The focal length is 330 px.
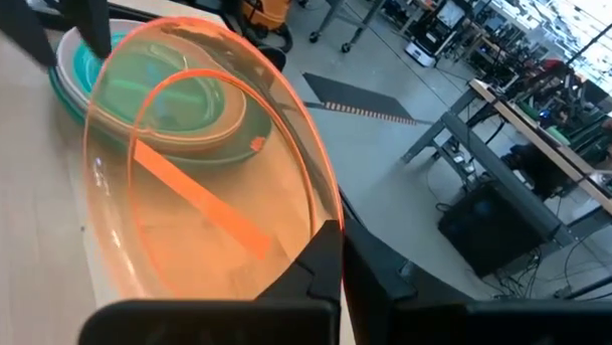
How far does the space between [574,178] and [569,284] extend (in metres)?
1.164

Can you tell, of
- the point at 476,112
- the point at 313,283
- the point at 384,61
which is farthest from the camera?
the point at 384,61

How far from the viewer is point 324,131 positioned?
2.437 metres

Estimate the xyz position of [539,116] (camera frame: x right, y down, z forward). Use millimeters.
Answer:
(1768, -427, 2443)

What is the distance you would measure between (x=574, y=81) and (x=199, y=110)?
11.189ft

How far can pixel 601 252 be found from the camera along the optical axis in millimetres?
3145

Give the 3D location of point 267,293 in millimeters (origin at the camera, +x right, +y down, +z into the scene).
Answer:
(-7, 22, 60)

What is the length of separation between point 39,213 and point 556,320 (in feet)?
1.112

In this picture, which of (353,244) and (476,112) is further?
(476,112)

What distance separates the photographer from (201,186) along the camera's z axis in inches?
5.35

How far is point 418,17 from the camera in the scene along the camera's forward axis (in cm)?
593.8

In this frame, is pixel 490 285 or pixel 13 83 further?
pixel 490 285

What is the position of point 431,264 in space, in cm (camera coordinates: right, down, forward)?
(78.8, 57.4, 202.0)

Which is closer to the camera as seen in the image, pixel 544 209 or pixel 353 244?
pixel 353 244

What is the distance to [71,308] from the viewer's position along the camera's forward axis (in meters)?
0.234

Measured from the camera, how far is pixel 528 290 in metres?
2.247

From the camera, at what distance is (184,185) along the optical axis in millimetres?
139

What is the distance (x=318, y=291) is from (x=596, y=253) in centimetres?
420.5

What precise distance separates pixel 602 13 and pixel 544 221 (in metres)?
3.773

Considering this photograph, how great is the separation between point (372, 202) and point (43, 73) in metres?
1.947

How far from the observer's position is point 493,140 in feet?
9.594

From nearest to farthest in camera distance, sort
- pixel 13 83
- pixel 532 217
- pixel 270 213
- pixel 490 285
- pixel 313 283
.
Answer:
1. pixel 313 283
2. pixel 270 213
3. pixel 13 83
4. pixel 532 217
5. pixel 490 285

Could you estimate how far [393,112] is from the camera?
3478 mm
